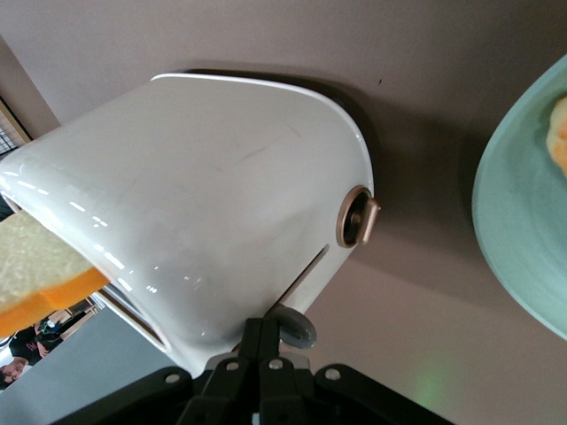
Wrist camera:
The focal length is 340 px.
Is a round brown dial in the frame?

Yes.

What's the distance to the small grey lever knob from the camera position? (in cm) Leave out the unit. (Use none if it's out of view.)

15.7

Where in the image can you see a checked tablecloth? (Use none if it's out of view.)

none

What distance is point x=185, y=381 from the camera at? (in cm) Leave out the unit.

10.4

